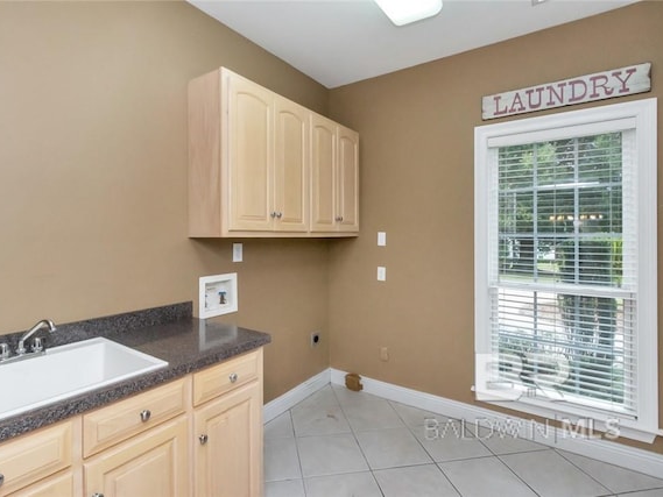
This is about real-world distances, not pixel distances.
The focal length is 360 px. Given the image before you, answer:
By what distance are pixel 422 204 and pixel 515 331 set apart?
1107mm

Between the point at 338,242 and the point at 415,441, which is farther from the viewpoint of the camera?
the point at 338,242

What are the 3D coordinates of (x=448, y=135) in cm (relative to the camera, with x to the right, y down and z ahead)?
(86, -83, 267)

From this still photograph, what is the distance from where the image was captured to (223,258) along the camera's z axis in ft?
7.32

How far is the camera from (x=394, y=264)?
2.93m

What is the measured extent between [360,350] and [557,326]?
4.86ft

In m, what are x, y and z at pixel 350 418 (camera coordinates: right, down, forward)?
(0.14, 1.25, 2.65)

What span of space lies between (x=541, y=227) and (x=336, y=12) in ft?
6.08

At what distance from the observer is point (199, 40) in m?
2.07

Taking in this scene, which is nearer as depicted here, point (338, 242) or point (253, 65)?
point (253, 65)

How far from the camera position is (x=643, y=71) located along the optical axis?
6.73ft

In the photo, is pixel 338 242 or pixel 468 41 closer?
pixel 468 41

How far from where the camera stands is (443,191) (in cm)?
270

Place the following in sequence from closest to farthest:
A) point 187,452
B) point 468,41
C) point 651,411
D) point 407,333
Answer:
point 187,452 < point 651,411 < point 468,41 < point 407,333

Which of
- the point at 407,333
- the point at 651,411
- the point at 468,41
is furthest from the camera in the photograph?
the point at 407,333

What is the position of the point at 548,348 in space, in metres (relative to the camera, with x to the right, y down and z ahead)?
(1.41, 0.66, 2.39)

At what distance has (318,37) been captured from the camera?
2393 mm

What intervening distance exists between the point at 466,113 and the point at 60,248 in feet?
8.45

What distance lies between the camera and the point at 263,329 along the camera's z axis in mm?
2573

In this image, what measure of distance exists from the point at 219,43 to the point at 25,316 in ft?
5.93

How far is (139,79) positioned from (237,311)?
4.67ft

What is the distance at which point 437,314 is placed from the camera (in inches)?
108

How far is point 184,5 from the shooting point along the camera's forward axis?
1.98 m
